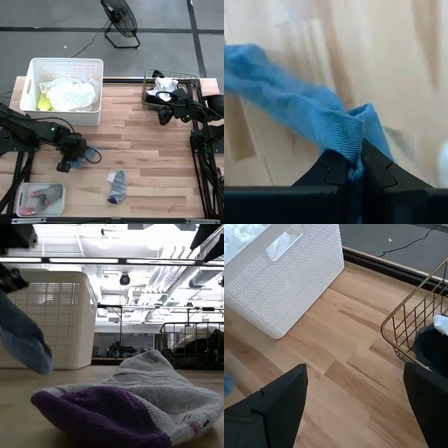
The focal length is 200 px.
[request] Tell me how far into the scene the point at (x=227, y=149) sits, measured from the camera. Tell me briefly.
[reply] About 0.186 meters from the camera.
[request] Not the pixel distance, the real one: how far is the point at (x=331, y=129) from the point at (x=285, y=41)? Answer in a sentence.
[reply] The distance is about 0.133 meters.
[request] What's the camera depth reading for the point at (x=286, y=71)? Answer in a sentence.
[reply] It's about 0.192 meters away.
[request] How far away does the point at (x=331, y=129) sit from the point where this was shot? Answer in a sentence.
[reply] The point at (x=331, y=129) sits about 0.090 meters away.
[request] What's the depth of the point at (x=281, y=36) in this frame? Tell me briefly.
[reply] Approximately 0.189 meters.
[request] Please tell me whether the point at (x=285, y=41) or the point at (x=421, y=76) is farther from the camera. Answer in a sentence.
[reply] I'd go with the point at (x=421, y=76).
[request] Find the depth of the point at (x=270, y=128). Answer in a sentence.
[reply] It's 0.193 meters away.
